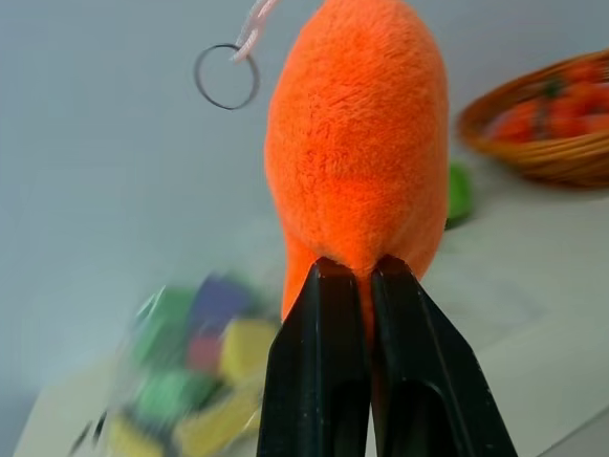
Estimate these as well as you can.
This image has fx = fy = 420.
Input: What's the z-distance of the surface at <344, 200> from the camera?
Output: 83 mm
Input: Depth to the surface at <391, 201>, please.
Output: 83 mm
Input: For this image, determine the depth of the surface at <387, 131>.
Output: 80 mm
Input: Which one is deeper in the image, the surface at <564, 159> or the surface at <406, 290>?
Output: The surface at <564, 159>
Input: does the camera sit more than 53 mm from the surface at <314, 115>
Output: Yes
